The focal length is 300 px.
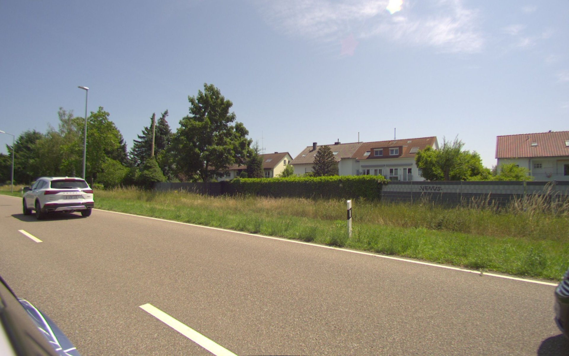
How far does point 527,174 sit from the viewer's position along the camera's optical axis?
19.6 metres

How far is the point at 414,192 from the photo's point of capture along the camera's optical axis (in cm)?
1710

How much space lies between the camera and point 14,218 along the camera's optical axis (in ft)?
45.9

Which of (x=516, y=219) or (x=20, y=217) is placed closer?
(x=516, y=219)

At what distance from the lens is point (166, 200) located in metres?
20.6

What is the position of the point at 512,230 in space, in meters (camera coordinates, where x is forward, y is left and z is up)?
(8.21, -6.46, -1.43)

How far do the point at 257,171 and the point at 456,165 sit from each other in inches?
747

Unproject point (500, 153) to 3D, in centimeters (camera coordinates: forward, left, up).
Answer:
(3893, -2897, 295)

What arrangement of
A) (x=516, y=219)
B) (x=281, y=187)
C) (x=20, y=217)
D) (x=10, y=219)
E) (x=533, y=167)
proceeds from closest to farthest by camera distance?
1. (x=516, y=219)
2. (x=10, y=219)
3. (x=20, y=217)
4. (x=281, y=187)
5. (x=533, y=167)

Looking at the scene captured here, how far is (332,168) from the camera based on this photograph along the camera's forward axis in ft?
90.0

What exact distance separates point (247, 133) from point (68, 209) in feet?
57.8

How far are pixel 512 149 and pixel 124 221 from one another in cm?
4560

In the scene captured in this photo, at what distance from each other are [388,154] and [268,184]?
28688 millimetres

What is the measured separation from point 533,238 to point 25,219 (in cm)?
1884

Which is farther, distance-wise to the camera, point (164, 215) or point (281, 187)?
point (281, 187)

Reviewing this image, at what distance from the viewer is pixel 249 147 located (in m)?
28.2

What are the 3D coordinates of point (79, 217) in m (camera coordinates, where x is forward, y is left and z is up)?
(11.85, 8.04, -1.57)

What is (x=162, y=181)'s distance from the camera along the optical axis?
125ft

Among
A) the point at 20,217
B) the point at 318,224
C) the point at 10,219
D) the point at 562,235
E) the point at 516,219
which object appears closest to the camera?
the point at 562,235

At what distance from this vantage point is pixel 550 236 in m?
7.54

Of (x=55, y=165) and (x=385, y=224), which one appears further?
(x=55, y=165)

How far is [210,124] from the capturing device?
82.1 ft

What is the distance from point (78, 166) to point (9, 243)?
41643mm
